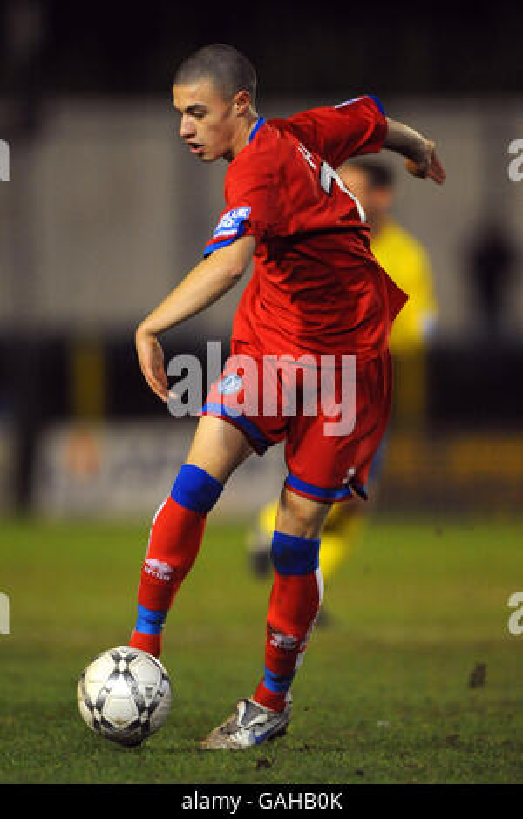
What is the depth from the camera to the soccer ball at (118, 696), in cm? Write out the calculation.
Opposite edges: (123, 646), (123, 745)
Physical span parallel to the image plane: about 29.3 cm
Span in pixels = 745 - 646 = 99 px
Focal length: about 3010 px
Depth = focal length * physical span / span in pixels = 3010 * 29.3 / 99 = 890.8 cm
